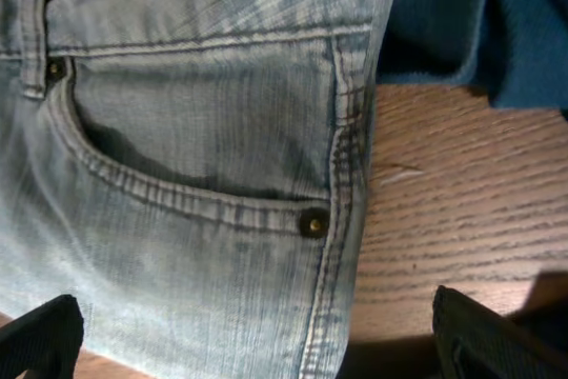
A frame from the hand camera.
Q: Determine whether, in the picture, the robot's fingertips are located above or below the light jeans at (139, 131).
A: below
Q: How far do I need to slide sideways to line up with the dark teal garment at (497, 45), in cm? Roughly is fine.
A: 8 cm right
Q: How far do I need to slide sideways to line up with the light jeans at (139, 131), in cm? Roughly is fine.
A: 4 cm left
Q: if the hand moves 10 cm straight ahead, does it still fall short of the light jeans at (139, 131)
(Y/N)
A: N
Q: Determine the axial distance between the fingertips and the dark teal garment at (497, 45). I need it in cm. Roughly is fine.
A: 4 cm
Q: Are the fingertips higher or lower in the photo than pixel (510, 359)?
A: higher
